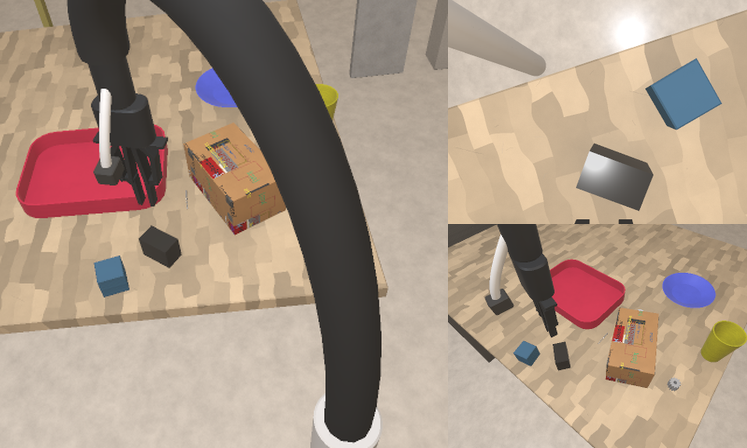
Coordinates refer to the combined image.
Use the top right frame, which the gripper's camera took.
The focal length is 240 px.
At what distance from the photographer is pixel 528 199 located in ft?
0.861

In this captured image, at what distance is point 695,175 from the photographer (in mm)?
247

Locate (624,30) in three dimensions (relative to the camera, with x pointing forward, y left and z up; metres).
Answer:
(1.032, -0.115, 0.336)

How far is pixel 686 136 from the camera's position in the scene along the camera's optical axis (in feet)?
0.811

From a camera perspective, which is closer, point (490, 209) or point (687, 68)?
point (687, 68)

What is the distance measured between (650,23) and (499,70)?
663 millimetres

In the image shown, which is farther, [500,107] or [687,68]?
[500,107]

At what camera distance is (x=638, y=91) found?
0.819 ft

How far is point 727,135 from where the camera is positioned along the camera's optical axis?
0.799 ft

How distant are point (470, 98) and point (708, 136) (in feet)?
3.538

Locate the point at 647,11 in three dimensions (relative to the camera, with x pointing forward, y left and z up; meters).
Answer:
(1.022, -0.207, 0.410)

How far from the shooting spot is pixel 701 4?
1004 millimetres

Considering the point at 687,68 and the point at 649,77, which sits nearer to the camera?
the point at 687,68

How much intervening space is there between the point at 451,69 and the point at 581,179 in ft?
3.601

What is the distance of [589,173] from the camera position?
0.212 m

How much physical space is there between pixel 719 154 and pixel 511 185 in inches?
8.77

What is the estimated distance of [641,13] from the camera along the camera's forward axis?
1.024 meters
